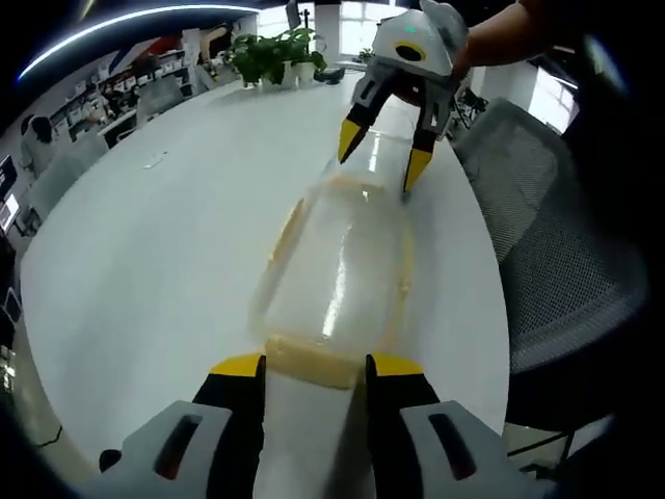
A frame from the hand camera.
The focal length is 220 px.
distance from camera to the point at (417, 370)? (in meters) About 0.086 meters
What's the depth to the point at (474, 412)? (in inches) About 4.0 inches
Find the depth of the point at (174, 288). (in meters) About 0.163 meters
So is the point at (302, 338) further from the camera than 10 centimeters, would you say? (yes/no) Yes
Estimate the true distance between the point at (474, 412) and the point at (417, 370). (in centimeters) About 9.3 centimeters
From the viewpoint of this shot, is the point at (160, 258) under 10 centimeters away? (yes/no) No
